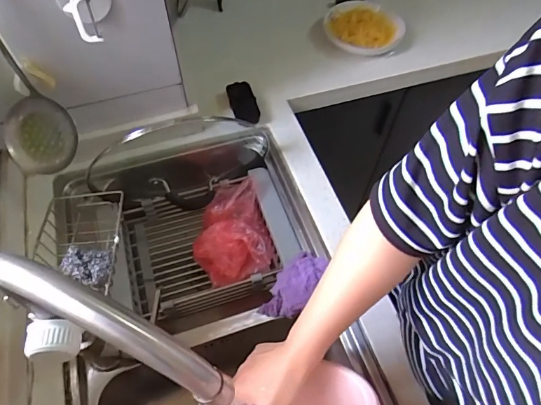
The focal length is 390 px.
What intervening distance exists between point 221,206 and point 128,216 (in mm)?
196

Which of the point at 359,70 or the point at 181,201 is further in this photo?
the point at 359,70

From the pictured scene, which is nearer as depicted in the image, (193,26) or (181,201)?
(181,201)

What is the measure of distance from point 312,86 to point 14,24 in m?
0.550

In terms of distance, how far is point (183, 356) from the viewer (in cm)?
26.9

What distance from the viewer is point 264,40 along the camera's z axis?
1.065 m

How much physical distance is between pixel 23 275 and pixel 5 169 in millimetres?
546

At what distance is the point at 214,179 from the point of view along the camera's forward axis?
74.4 centimetres

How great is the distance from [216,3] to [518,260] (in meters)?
0.979

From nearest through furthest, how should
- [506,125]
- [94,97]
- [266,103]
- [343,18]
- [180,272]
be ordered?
[506,125] → [94,97] → [180,272] → [266,103] → [343,18]

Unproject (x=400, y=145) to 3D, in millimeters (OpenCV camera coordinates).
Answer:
(392, -172, 1185)

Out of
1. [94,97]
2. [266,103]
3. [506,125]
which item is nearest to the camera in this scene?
[506,125]

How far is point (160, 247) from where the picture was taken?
762 millimetres

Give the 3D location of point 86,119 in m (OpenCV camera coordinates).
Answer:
(-0.317, -0.143, 0.673)

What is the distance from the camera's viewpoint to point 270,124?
31.38 inches

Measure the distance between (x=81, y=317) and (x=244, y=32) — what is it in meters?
0.969

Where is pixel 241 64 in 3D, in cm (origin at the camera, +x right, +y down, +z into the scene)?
(-7.6, -35.8, 101.9)

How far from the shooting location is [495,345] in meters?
0.334

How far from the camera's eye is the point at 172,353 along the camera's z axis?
10.42 inches

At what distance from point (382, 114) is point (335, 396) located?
82.4cm

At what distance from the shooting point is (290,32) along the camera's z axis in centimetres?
107.8

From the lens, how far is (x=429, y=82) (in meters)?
0.990

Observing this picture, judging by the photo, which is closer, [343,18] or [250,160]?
[250,160]
